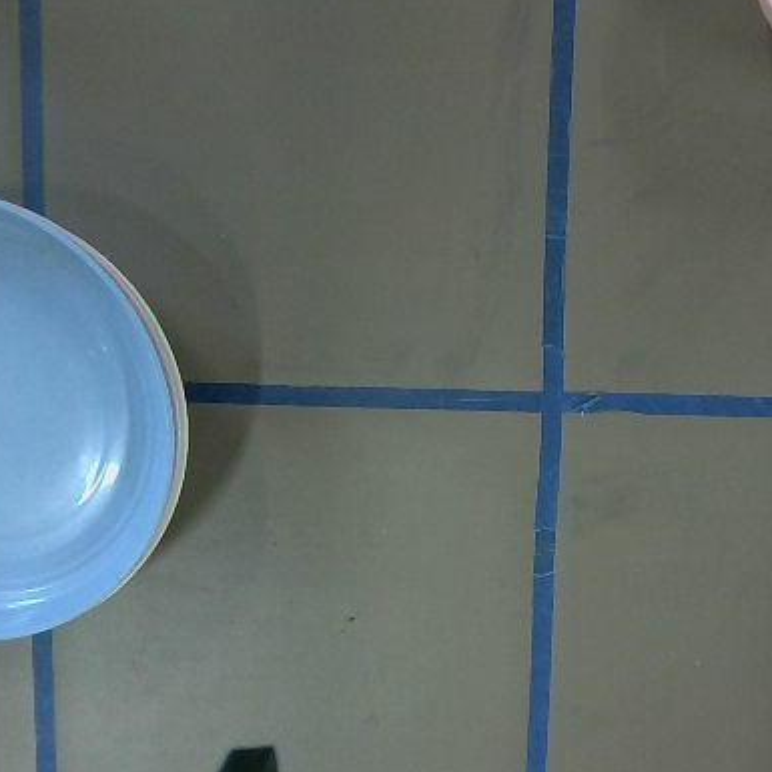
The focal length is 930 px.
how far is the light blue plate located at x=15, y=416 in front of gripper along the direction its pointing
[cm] 28.5 cm
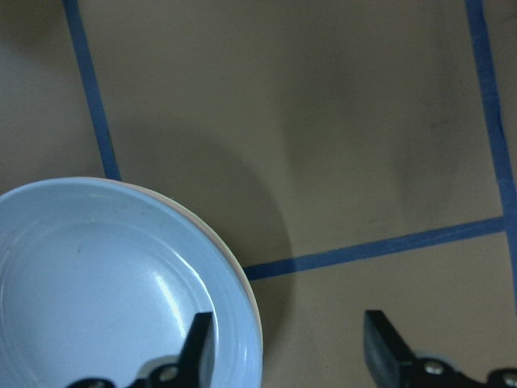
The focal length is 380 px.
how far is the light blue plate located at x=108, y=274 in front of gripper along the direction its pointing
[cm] 9.0 cm
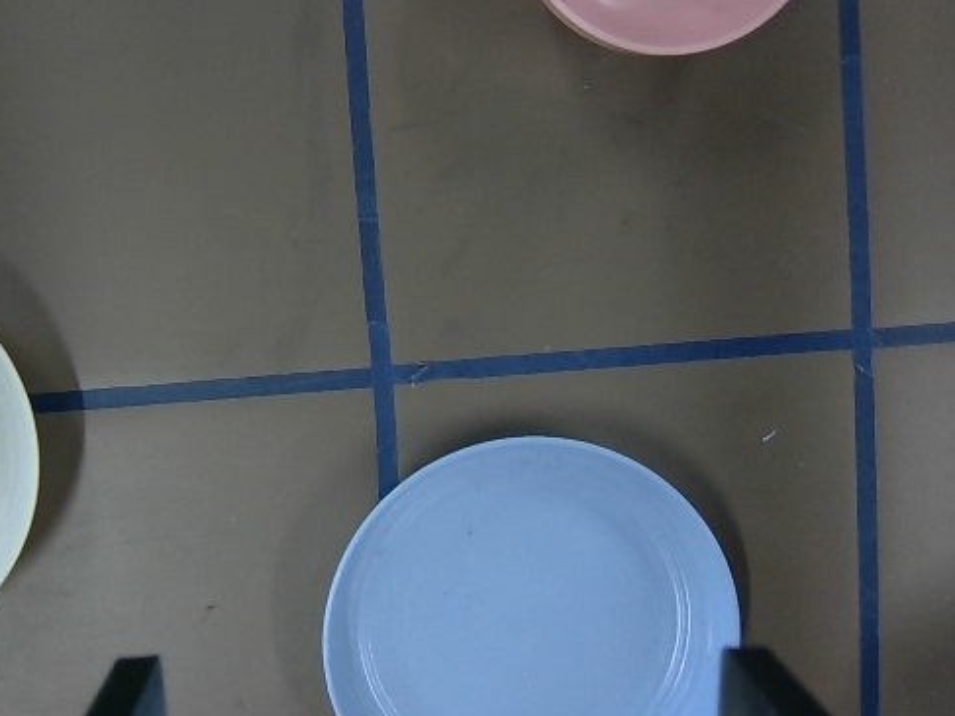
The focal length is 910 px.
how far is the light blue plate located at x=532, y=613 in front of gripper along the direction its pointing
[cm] 29.0 cm
